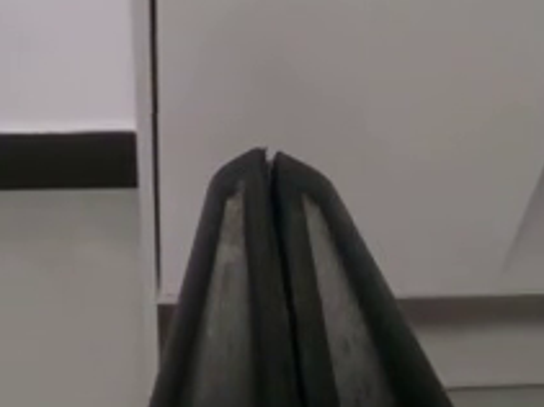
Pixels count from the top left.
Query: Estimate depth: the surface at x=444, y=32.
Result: Close to 527 mm.
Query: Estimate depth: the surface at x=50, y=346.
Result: Close to 833 mm.
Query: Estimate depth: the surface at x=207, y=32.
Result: Close to 502 mm.
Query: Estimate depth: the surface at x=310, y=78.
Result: Close to 537 mm.
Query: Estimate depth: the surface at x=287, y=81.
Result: Close to 536 mm.
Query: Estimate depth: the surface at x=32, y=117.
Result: Close to 913 mm.
